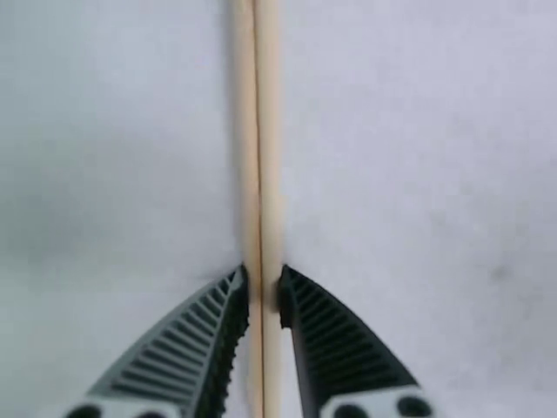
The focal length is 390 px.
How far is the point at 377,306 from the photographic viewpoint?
0.492ft

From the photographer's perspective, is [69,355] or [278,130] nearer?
[278,130]

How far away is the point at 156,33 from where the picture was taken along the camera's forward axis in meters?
0.110

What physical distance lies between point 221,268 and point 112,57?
7.8cm

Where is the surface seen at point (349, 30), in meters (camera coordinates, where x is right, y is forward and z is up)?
(0.021, 0.109, 0.048)

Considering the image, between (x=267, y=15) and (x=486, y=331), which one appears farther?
(x=486, y=331)

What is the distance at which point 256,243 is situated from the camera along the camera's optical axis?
0.140 meters

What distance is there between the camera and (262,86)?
0.115 m

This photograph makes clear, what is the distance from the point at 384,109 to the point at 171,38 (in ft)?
0.212

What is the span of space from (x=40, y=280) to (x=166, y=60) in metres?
0.097

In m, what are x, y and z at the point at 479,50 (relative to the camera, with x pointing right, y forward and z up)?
(0.058, 0.110, 0.043)

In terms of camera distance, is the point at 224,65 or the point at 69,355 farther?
the point at 69,355

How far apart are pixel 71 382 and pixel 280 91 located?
155 millimetres

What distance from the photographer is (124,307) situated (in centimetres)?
15.5

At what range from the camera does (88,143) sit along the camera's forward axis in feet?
0.407

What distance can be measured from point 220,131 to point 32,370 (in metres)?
0.135

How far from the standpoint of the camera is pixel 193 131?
4.83 inches

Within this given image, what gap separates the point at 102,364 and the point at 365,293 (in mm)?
114

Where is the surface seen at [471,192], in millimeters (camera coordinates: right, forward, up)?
(65, 129, 4)

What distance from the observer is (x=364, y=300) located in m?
0.149

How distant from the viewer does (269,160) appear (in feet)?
0.414
